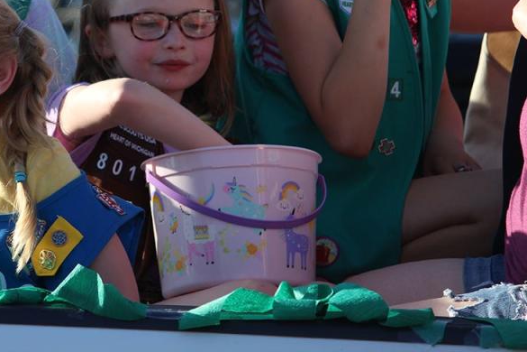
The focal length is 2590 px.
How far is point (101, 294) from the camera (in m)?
4.180
